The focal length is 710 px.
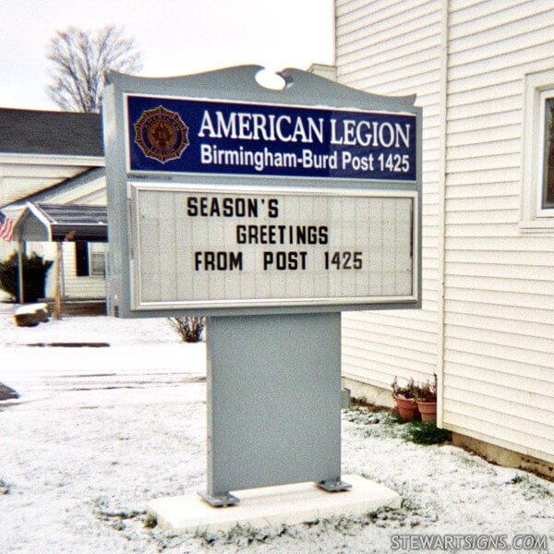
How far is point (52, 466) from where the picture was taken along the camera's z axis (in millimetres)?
6754

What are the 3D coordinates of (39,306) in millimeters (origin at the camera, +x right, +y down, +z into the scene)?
(-6226, 762, 18609)

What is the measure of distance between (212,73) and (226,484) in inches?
118

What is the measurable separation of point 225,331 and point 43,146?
80.6 ft

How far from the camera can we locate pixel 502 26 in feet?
21.5

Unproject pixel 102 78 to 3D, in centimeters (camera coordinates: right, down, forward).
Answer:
(-1113, -1259, 4519)

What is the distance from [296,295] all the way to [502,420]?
261cm

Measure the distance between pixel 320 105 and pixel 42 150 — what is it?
2405cm

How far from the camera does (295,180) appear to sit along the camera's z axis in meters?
5.34

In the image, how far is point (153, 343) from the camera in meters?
15.4

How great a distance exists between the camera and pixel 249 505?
5.32 metres

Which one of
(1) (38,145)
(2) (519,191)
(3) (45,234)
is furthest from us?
(1) (38,145)

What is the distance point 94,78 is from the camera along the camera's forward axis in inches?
1813

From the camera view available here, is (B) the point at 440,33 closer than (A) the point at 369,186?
No

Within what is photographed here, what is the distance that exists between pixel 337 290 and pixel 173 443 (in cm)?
314

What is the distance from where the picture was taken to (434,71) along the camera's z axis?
7.83m

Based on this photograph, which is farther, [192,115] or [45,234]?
[45,234]

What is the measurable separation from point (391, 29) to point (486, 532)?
5.83 metres

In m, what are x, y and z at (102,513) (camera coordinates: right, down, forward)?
(-1.37, 1.85, 5.55)

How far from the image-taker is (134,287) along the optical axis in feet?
16.0

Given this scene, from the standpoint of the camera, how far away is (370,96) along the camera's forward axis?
5492mm

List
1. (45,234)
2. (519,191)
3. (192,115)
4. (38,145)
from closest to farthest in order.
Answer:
1. (192,115)
2. (519,191)
3. (45,234)
4. (38,145)

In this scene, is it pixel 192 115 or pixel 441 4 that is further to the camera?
pixel 441 4
